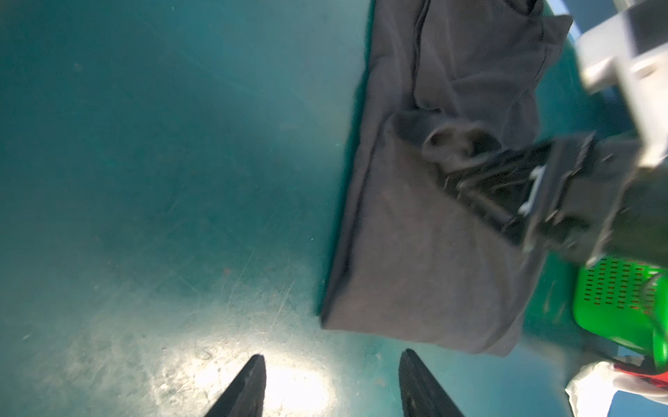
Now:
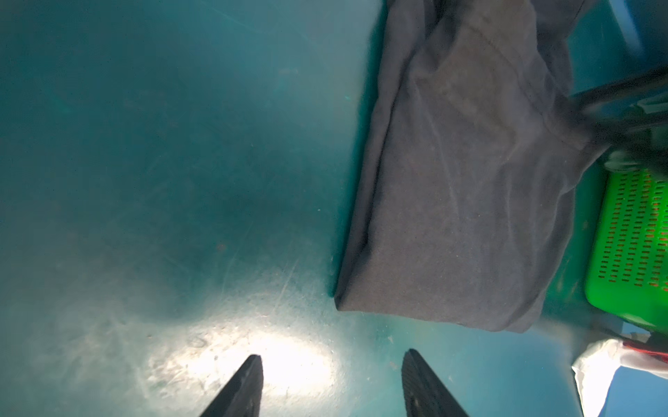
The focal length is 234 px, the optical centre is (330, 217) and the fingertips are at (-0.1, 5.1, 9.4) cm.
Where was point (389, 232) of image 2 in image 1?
[367, 259]
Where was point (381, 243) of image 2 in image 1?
[360, 268]
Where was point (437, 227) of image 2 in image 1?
[411, 254]
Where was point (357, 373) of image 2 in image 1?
[347, 388]
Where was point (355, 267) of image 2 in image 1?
[337, 289]
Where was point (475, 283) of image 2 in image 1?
[450, 305]
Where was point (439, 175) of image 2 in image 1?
[413, 209]
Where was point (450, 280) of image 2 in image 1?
[426, 302]
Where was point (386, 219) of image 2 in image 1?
[365, 247]
